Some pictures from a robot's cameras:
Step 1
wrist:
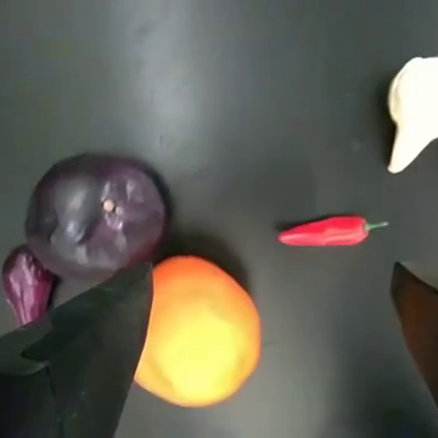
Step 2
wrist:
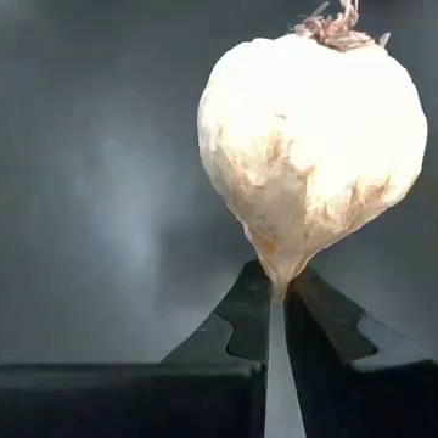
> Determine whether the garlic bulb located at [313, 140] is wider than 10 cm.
no
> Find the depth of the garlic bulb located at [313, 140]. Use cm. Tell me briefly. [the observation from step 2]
8.4 cm.
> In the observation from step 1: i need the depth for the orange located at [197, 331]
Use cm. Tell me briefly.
It's about 18.2 cm away.
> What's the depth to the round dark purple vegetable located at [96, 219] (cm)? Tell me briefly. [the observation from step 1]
The camera is 18.7 cm from the round dark purple vegetable located at [96, 219].
